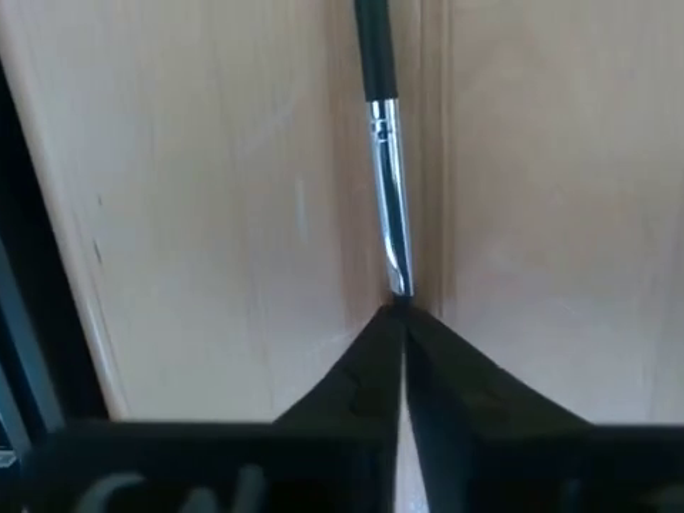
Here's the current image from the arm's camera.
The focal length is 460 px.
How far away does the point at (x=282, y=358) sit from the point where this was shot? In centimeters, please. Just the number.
11.8
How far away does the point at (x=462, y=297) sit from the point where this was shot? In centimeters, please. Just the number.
10.6
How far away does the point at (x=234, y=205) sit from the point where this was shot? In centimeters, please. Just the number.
10.7
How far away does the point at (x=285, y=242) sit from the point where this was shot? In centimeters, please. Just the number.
10.8
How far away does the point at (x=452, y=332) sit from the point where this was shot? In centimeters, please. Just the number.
8.8
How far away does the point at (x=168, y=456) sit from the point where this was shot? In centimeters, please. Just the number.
3.6
